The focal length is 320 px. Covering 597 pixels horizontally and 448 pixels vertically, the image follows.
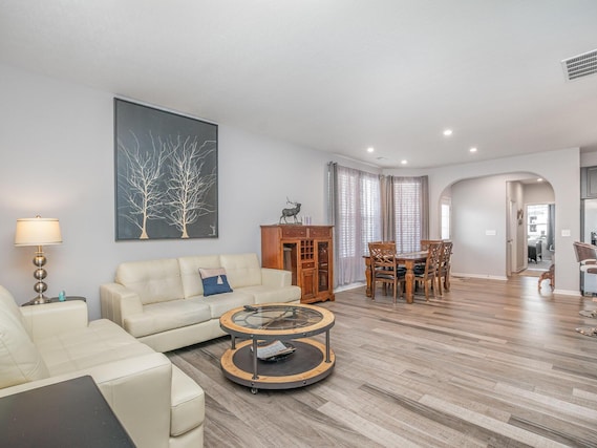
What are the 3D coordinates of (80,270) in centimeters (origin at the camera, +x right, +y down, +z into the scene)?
(-225, 48, 325)

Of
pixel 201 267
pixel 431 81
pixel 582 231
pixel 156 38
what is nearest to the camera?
pixel 156 38

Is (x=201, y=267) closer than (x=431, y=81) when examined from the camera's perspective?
No

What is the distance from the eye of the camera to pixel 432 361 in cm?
296

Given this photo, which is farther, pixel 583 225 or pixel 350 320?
pixel 583 225

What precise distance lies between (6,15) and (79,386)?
264cm

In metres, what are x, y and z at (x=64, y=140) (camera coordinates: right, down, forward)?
(-2.37, -0.85, 3.18)

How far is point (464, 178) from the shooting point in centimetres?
749

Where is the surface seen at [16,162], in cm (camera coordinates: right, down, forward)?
(-263, -58, 293)

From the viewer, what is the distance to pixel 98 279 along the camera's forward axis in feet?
11.1

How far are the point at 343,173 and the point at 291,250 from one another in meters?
2.33

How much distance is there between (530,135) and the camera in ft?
16.9

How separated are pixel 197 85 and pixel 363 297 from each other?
14.2ft

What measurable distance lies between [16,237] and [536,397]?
4301mm

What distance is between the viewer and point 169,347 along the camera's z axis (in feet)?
9.95

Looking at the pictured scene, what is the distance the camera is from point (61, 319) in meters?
2.53

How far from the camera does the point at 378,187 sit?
7.51 m

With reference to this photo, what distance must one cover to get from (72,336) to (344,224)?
4.94 metres

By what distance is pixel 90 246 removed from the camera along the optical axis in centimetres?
334

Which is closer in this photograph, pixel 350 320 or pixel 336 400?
pixel 336 400

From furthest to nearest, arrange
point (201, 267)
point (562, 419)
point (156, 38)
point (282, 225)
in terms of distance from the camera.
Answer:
point (282, 225)
point (201, 267)
point (156, 38)
point (562, 419)

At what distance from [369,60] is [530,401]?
2.94 meters

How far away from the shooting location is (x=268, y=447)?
1808 mm
